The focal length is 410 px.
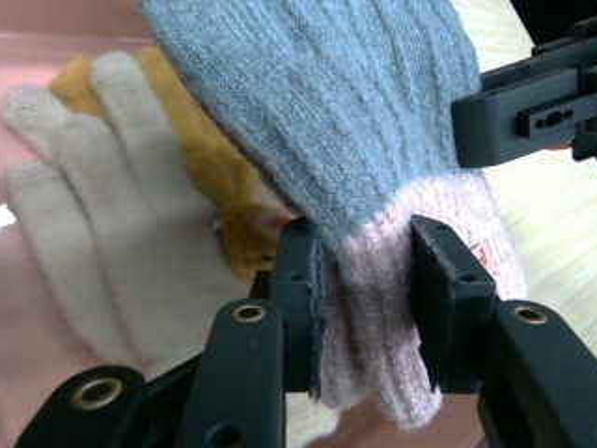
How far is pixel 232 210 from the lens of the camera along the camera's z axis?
18.2 centimetres

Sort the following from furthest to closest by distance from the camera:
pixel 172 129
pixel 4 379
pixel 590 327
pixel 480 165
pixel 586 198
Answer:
pixel 586 198 → pixel 590 327 → pixel 172 129 → pixel 4 379 → pixel 480 165

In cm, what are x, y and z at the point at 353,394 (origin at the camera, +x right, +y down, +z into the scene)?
(1.3, 4.1, 9.6)

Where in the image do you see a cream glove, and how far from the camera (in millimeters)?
(92, 215), 170 millimeters

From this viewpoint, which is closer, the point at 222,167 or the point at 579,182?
the point at 222,167

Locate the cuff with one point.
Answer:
(476, 251)

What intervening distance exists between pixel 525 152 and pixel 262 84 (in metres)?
0.094

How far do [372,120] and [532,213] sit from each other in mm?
391

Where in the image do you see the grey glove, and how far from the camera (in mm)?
(325, 112), 92 mm

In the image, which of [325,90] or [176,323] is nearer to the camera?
[325,90]

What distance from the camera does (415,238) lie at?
0.094 meters

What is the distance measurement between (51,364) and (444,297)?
0.539 feet

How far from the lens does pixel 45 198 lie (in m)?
0.174

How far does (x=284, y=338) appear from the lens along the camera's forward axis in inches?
2.56

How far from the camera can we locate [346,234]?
90 millimetres

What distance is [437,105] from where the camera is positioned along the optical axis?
117mm

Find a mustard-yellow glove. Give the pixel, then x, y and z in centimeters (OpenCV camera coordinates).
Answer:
(204, 159), at (-4.4, -3.0, 19.3)

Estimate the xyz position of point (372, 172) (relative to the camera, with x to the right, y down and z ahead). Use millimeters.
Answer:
(17, -12, 94)

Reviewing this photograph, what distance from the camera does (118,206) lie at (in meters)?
0.171

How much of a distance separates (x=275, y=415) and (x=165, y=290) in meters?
0.128

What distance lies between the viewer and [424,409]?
3.87 inches
